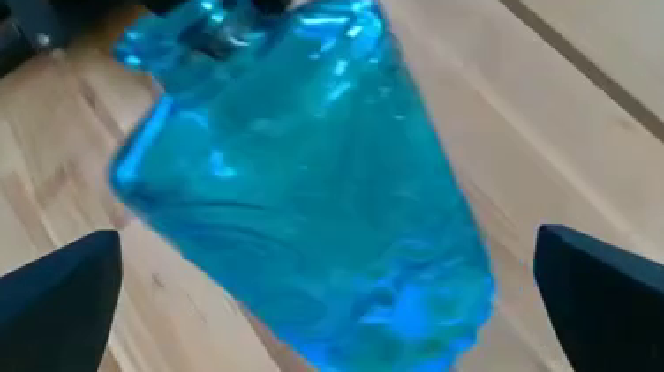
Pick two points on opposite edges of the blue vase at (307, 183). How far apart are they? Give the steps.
True size ≈ 5.6 cm
Edge pixels: (178, 248), (432, 121)
Size in pixels = sqrt((432 - 178)^2 + (248 - 121)^2) = 284 px
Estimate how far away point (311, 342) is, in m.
0.12
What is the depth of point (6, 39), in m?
0.47
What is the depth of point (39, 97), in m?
0.47
